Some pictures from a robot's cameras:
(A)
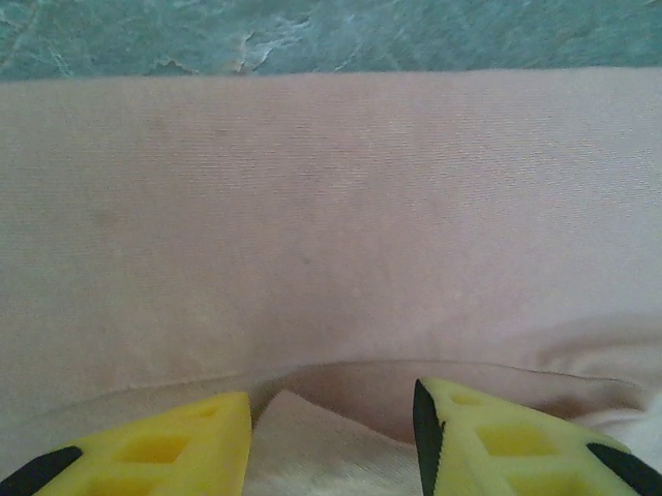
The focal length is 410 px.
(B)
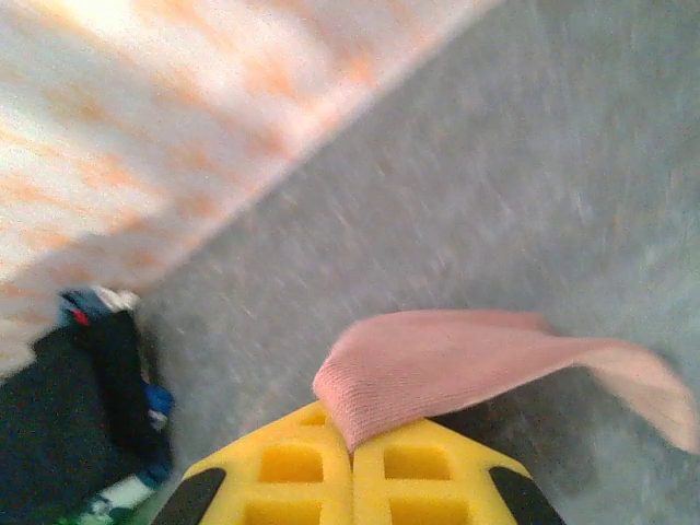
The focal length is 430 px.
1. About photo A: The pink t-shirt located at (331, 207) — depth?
0.108 m
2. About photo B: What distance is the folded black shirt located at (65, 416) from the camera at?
0.503 m
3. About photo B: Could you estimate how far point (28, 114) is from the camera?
0.404 m
